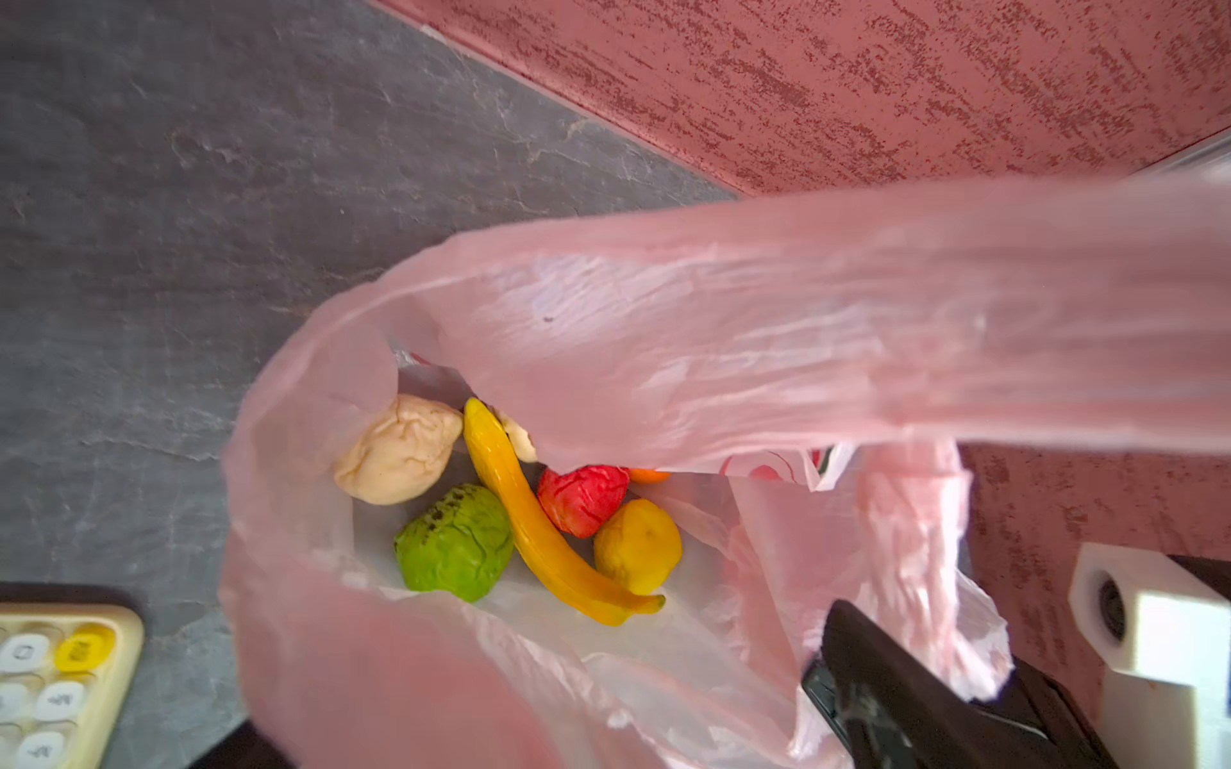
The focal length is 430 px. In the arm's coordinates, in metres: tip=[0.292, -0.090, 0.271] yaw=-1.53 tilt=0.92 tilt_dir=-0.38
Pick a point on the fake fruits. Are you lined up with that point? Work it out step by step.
Fake fruits: pixel (459, 553)
Spot straight below the gripper: (444, 580)
Error right in the image ≈ 0.007 m
Error up in the image ≈ 0.015 m
Image right, in the arm's axes = (cos(yaw), sin(yaw)) = (cos(-1.53), sin(-1.53)) = (0.041, -0.999)
Image up, in the arm's axes = (-sin(yaw), cos(yaw)) = (0.999, 0.041)
Move = error right · image right + error up · image up = 0.007 · (0.041, -0.999) + 0.015 · (0.999, 0.041) = (0.015, -0.006) m
New position = tip + move = (0.292, -0.090) + (0.015, -0.006) = (0.307, -0.096) m
Distance to move = √(0.015² + (-0.006)²) = 0.016 m
Lined up (within 0.02 m)? 0.016 < 0.02, so yes
